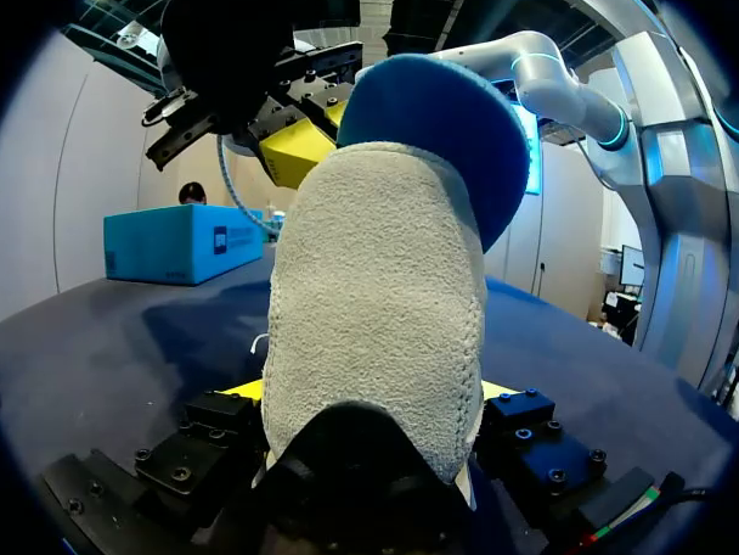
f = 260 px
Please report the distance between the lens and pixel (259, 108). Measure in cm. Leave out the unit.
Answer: 10.5
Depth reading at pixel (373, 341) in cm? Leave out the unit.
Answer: 6.0
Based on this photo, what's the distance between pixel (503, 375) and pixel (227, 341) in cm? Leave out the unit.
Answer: 24.8
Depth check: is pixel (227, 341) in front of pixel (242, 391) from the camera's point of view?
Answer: no
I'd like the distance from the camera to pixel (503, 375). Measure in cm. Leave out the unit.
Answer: 18.1
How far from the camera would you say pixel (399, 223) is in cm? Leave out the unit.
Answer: 6.5
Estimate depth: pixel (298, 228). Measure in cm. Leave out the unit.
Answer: 7.0
